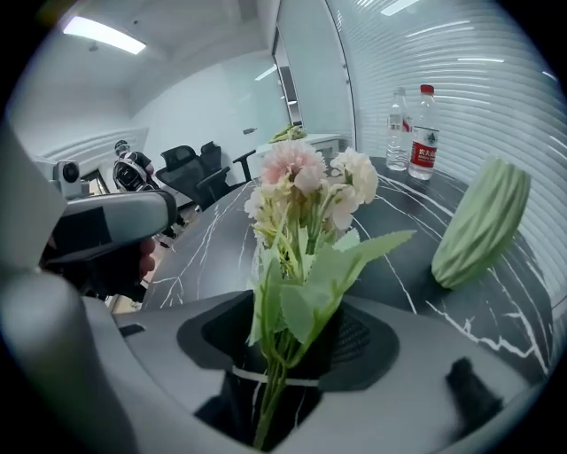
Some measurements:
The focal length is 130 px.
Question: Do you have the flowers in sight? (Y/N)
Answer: Y

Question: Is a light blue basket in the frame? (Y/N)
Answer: N

